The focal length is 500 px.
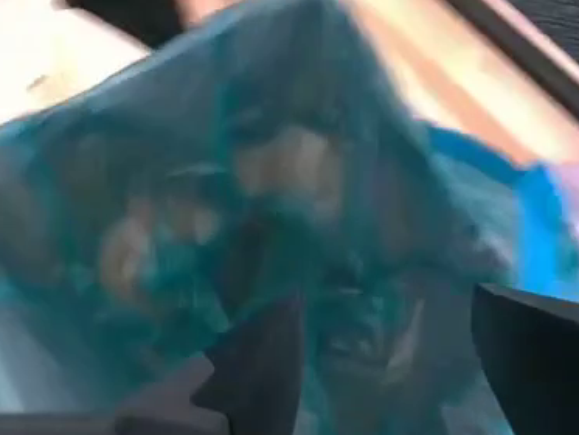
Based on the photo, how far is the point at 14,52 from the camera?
0.485 m

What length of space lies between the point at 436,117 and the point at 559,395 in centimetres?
38.9

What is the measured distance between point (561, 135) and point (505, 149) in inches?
2.14

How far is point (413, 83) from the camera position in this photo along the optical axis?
45.3 cm

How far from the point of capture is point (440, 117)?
1.459 feet

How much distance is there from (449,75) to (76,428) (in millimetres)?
468

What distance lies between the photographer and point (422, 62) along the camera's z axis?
17.99 inches

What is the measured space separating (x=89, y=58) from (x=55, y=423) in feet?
1.629

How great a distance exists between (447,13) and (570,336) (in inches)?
17.79

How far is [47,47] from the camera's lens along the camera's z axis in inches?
19.08

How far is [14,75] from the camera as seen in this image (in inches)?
18.92

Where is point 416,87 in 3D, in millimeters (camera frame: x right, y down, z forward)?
(117, -119, 452)

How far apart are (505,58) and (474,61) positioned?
3.0 cm

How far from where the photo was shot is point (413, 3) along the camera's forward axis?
1.541 ft

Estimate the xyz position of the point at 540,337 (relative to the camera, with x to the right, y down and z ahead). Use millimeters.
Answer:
(47, 23, 90)

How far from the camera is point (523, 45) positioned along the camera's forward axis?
0.445 metres

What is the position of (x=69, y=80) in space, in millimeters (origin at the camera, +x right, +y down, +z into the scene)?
(-198, -125, 476)

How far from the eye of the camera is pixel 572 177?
36.6 cm
